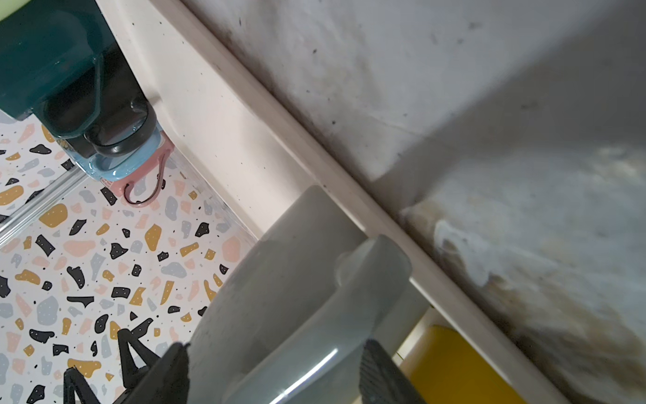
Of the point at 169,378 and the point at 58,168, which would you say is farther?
the point at 58,168

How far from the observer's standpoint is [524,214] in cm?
8.8

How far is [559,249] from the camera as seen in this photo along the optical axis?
3.51 inches

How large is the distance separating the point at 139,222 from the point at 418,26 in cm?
87.0

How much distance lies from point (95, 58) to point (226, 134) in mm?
147

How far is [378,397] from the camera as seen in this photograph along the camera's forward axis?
0.09m

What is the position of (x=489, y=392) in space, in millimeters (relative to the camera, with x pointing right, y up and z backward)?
(65, -71, -144)

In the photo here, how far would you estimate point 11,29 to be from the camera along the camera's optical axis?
185 mm

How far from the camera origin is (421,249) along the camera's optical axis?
13.1 cm

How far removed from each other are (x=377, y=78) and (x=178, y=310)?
0.83 meters

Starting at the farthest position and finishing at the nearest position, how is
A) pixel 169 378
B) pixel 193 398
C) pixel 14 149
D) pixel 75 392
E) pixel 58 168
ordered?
pixel 58 168
pixel 14 149
pixel 75 392
pixel 193 398
pixel 169 378

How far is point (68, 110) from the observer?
239mm

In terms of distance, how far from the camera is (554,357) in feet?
0.41

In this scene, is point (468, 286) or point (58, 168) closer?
point (468, 286)

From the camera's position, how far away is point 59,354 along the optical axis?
678 mm

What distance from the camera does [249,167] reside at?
23.6cm

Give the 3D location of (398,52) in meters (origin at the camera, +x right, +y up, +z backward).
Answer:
(0.018, 0.034, -0.078)

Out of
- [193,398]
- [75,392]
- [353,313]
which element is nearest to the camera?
[353,313]

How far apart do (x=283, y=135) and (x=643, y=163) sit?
93mm

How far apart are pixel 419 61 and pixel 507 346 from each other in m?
0.10

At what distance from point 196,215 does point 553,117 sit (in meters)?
0.84

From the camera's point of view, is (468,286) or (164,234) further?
(164,234)

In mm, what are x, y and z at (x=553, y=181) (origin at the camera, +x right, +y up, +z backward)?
(48, 4, -76)
